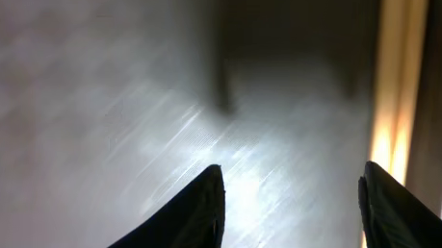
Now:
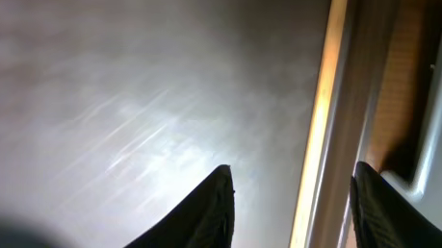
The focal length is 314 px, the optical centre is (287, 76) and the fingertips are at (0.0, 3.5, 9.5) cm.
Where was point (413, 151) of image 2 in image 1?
out of view
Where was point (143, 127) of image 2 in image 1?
[171, 165]
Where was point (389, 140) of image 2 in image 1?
out of view
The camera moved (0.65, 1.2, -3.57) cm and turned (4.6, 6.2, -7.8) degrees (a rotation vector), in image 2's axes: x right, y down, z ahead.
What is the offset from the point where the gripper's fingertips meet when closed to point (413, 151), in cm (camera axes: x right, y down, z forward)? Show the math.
Match in image 1: out of view, so can't triangulate
Estimated depth: about 16.9 cm
Right of the camera = (x - centre x) * depth / focal length = (413 - 287) * 16.9 / 314 = 6.8 cm
Down from the camera = (y - centre y) * depth / focal length = (151 - 76) * 16.9 / 314 = 4.0 cm
From the fingertips = (right, down, depth) - fingertips = (6.8, 4.0, 16.9) - (0.0, 3.5, 9.5) = (6.8, 0.5, 7.4) cm
Between the fingers? no
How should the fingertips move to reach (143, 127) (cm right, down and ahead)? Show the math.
Match in image 1: (171, 165)
Lens distortion: small
Corrected for the turn = (171, 165) rotated by (-4.6, -6.2, 7.8) degrees = (113, 178)
Shift in y = 178 - 127 = 51 px
Pixels from centre = 178 - 76 = 102 px
Depth = (focal length * move down - pixels from centre * move ahead) / shift = (314 * 1.2 - 102 * (-3.57)) / 51 = (376.8 - (-364.14)) / 51 = 740.94 / 51 = 14.5 cm
Right of the camera = (x - centre x) * depth / focal length = (143 - 287) * 14.5 / 314 = -6.6 cm
Down from the camera = (y - centre y) * depth / focal length = (127 - 76) * 14.5 / 314 = 2.4 cm
From the fingertips = (right, down, depth) - fingertips = (-6.6, 2.4, 14.5) - (0.0, 3.5, 9.5) = (-6.6, -1.1, 5.0) cm
Between the fingers? no
